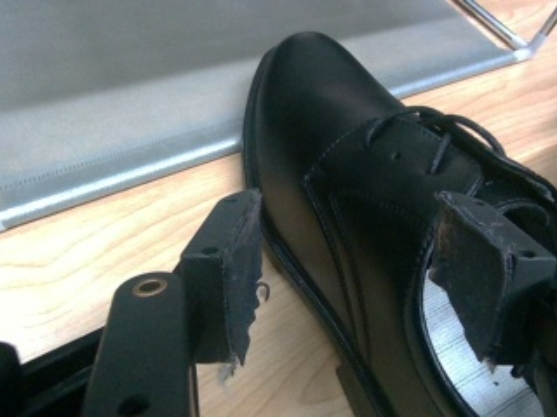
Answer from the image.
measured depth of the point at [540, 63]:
14.0 inches
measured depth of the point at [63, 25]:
11.8 inches
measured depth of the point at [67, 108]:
10.1 inches
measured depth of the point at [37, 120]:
9.8 inches
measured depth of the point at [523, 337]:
2.8 inches
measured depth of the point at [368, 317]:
5.2 inches
